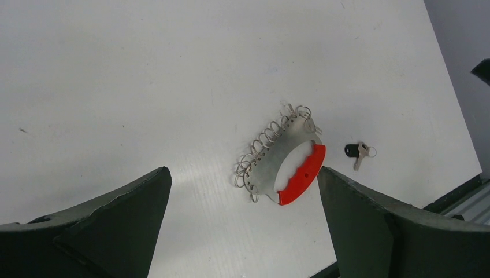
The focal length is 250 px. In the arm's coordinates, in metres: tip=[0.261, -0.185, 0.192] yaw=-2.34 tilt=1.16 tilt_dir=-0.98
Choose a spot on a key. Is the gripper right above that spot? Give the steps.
Key: pixel (357, 153)
Spot straight below the gripper: (187, 187)
Gap right in the image ≈ 0.281 m
Gap up in the image ≈ 0.063 m
Image right, in the arm's axes = (cos(yaw), sin(yaw)) = (cos(-2.34), sin(-2.34)) = (-0.696, -0.718)
Image up, in the arm's axes = (-sin(yaw), cos(yaw)) = (0.718, -0.696)
Move = gap right · image right + gap up · image up = 0.281 · (-0.696, -0.718) + 0.063 · (0.718, -0.696) = (-0.150, -0.246) m
Target = tip + move = (0.261, -0.185) + (-0.150, -0.246) = (0.111, -0.431) m
Length of the move = √((-0.150)² + (-0.246)²) = 0.288 m
Lined up (within 0.02 m)? 0.288 ≥ 0.02, so no
